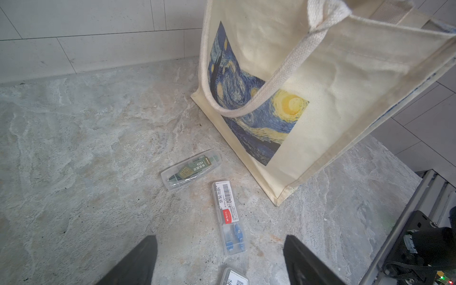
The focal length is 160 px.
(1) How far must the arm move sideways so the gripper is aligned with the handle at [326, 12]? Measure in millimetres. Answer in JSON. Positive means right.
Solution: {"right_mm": 83}
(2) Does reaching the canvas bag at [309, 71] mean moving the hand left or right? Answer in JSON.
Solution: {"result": "right"}
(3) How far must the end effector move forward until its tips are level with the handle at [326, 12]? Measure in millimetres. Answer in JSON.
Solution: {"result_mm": 96}
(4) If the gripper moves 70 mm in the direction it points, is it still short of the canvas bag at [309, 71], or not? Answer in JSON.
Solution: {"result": true}
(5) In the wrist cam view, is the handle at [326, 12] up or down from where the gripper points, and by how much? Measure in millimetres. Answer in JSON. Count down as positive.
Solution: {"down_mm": -122}
